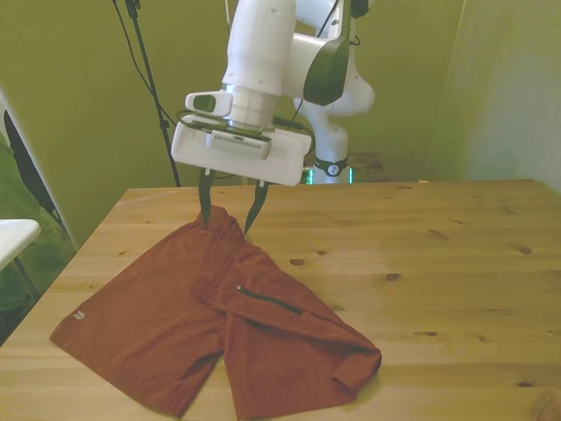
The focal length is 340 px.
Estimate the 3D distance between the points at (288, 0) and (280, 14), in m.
0.025
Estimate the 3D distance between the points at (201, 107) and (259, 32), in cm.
12.4
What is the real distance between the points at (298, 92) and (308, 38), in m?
0.080
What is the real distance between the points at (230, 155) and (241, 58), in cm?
13.5
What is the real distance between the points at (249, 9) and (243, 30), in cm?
2.5
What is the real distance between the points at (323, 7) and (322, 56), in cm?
17.5
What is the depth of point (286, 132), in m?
0.511
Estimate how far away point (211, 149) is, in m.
0.506
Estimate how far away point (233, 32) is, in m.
0.448
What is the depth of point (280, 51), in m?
0.449
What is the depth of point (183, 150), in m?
0.506
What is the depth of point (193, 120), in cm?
48.6
